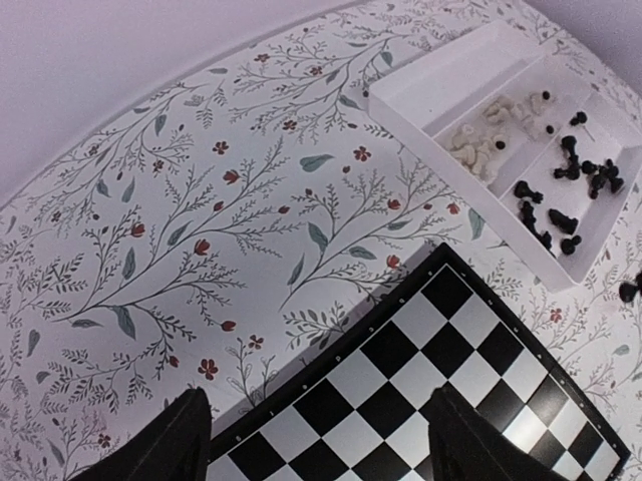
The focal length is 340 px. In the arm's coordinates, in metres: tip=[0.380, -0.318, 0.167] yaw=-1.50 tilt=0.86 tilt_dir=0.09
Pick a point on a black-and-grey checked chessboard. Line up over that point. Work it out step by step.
Black-and-grey checked chessboard: pixel (346, 420)
Where the gripper would land: (325, 390)
Offset right in the picture ~ 0.013 m
Offset up in the picture ~ -0.022 m
Picture right, in the arm's axes = (cos(yaw), sin(yaw)) = (cos(-1.50), sin(-1.50)) = (0.071, -0.997)
Picture up, in the arm's axes = (-sin(yaw), cos(yaw)) = (0.997, 0.071)
Move = offset right * picture right + offset up * picture up = 0.013 * (0.071, -0.997) + (-0.022) * (0.997, 0.071) = (-0.021, -0.015) m
New position = tip + move = (0.380, -0.318) + (-0.021, -0.015) = (0.359, -0.333) m
Distance to move = sqrt((-0.021)**2 + (-0.015)**2) = 0.026 m
Lined up to begin with (within 0.02 m)? 0.026 >= 0.02, so no
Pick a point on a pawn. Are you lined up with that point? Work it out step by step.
Pawn: pixel (567, 224)
Where the gripper would land: (325, 390)
Offset right in the picture ~ 0.232 m
Offset up in the picture ~ 0.126 m
Picture right, in the arm's axes = (cos(yaw), sin(yaw)) = (cos(-1.50), sin(-1.50)) = (0.071, -0.997)
Picture up, in the arm's axes = (-sin(yaw), cos(yaw)) = (0.997, 0.071)
Move = offset right * picture right + offset up * picture up = 0.232 * (0.071, -0.997) + 0.126 * (0.997, 0.071) = (0.142, -0.222) m
New position = tip + move = (0.380, -0.318) + (0.142, -0.222) = (0.522, -0.540) m
Distance to move = sqrt(0.142**2 + (-0.222)**2) = 0.264 m
Lined up (within 0.02 m)? 0.264 >= 0.02, so no
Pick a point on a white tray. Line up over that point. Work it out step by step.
White tray: pixel (442, 90)
Where the gripper would land: (325, 390)
Offset right in the picture ~ 0.135 m
Offset up in the picture ~ 0.298 m
Picture right, in the arm's axes = (cos(yaw), sin(yaw)) = (cos(-1.50), sin(-1.50)) = (0.071, -0.997)
Picture up, in the arm's axes = (-sin(yaw), cos(yaw)) = (0.997, 0.071)
Move = offset right * picture right + offset up * picture up = 0.135 * (0.071, -0.997) + 0.298 * (0.997, 0.071) = (0.307, -0.113) m
New position = tip + move = (0.380, -0.318) + (0.307, -0.113) = (0.687, -0.431) m
Distance to move = sqrt(0.307**2 + (-0.113)**2) = 0.327 m
Lined up to begin with (within 0.02 m)? 0.327 >= 0.02, so no
